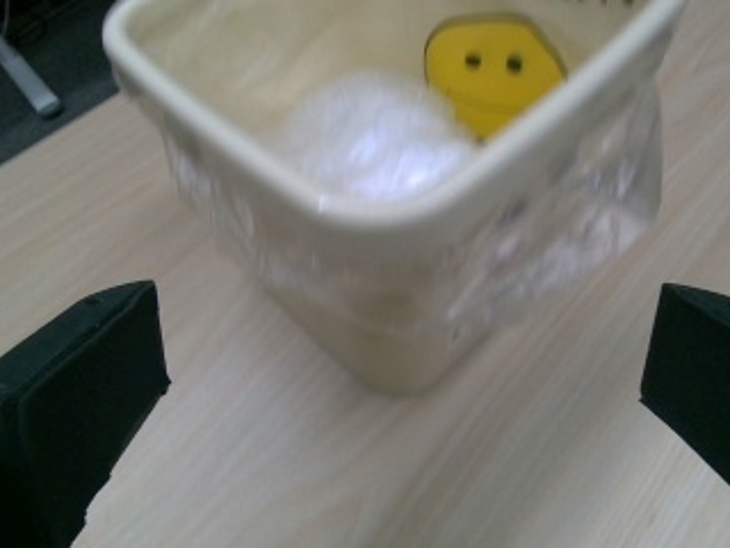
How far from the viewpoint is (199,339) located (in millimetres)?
270

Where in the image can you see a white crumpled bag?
(377, 142)

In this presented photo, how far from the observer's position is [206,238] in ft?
1.017

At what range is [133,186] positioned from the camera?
34.3 centimetres

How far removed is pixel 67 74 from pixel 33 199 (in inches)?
59.68

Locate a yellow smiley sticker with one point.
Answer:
[491,62]

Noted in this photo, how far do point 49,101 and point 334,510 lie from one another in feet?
5.272

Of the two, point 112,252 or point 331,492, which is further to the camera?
point 112,252

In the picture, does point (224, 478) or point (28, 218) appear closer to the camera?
point (224, 478)

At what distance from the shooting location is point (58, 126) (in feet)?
4.599

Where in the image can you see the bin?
(388,229)

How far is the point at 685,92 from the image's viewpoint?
34.2 centimetres

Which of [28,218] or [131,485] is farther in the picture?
[28,218]

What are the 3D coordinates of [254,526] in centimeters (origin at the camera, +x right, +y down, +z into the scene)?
(-4.9, 11.1, 21.6)

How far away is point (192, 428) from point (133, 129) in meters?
0.249

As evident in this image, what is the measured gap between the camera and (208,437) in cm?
24.0

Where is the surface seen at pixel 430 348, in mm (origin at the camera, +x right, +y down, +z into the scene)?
(29, 33, 219)

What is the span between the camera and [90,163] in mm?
361

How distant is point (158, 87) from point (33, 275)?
0.205 meters

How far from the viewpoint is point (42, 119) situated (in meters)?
1.427
